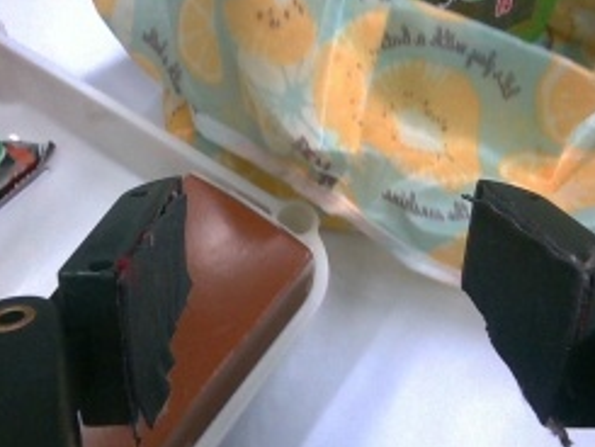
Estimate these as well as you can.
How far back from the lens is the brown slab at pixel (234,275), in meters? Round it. roughly 0.15 meters
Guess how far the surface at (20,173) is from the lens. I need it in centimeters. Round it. roughly 21 centimeters
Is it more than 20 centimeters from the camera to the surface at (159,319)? nope
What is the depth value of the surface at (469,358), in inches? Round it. roughly 8 inches
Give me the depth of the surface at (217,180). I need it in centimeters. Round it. roughly 19 centimeters
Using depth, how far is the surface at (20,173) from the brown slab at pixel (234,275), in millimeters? roughly 121 millimeters
